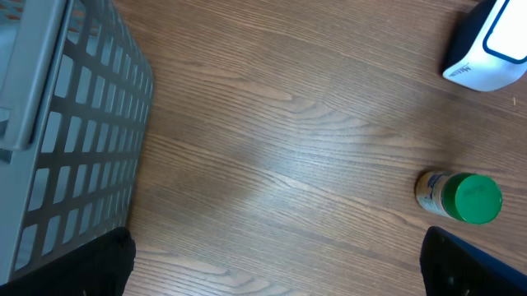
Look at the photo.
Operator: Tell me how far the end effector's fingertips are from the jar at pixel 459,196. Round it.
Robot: About 35 cm straight-line.
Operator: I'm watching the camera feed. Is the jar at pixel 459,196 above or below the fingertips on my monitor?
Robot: In the frame, the jar at pixel 459,196 is above the fingertips.
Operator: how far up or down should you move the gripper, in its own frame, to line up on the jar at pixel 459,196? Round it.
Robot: The gripper's vertical error to the jar at pixel 459,196, expressed in its own frame, is 13 cm down.
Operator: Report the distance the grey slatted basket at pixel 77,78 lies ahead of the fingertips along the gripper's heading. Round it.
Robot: Still 10 cm.
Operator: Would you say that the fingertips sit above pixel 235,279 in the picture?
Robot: Yes.
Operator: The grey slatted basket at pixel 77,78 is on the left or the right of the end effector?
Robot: For the grey slatted basket at pixel 77,78, it's left.
